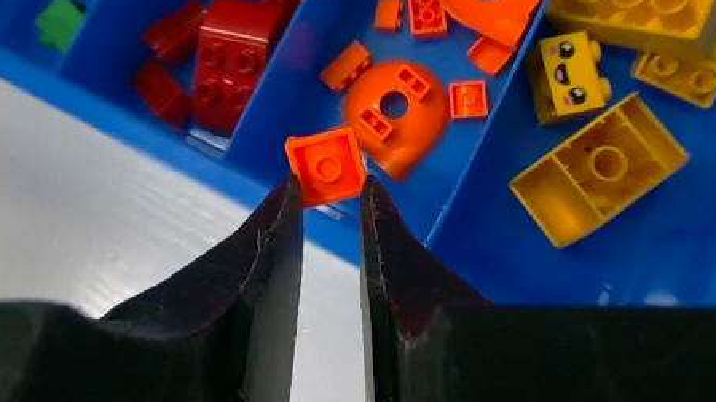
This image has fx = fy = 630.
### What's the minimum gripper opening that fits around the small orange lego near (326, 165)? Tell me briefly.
I'd estimate 1.6 centimetres.

